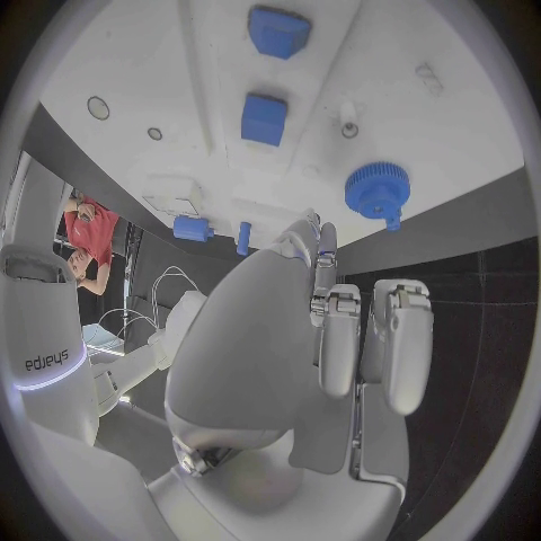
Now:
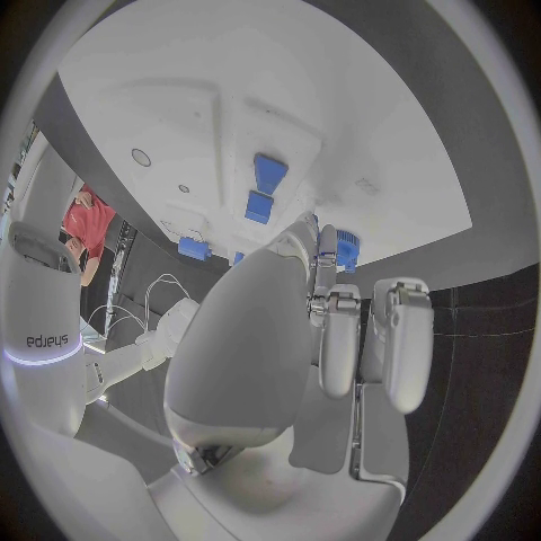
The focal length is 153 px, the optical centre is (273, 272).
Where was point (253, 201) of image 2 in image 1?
[255, 111]
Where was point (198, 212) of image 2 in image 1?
[186, 174]
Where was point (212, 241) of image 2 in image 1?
[211, 216]
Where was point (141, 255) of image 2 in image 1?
[147, 253]
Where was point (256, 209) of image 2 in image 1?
[261, 121]
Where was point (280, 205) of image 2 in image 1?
[299, 122]
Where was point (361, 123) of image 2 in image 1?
out of view
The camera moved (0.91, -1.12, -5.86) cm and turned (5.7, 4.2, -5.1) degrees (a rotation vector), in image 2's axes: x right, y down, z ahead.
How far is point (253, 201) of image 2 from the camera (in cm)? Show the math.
In image 1: (255, 111)
Lens distortion: too large to triangulate
Depth ≈ 12.6 cm
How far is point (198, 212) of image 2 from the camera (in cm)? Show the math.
In image 1: (186, 174)
Lens distortion: too large to triangulate
Depth ≈ 19.6 cm
